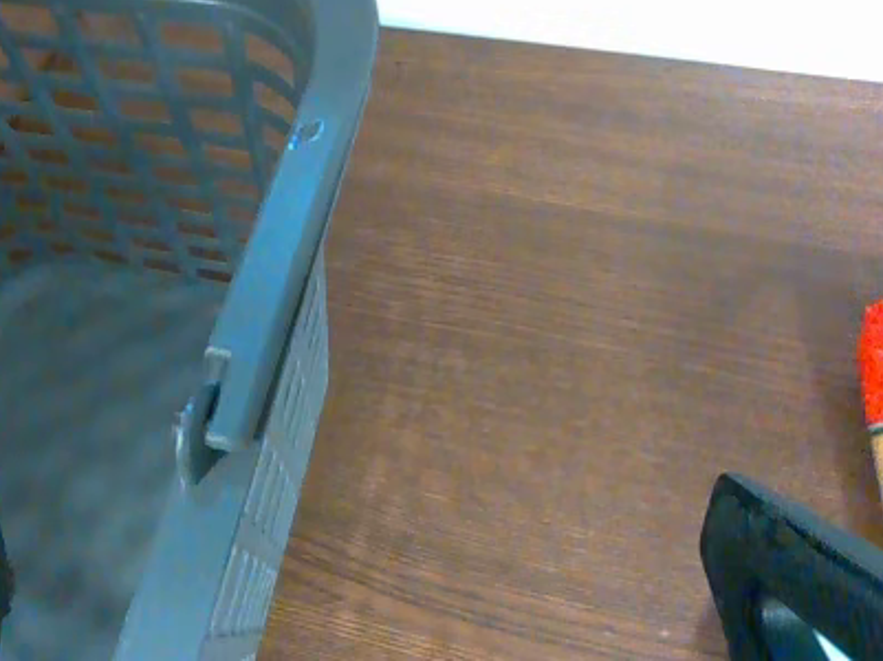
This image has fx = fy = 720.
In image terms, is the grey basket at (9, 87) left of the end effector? Yep.
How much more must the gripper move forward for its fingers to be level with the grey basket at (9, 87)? Approx. 28.7 cm.
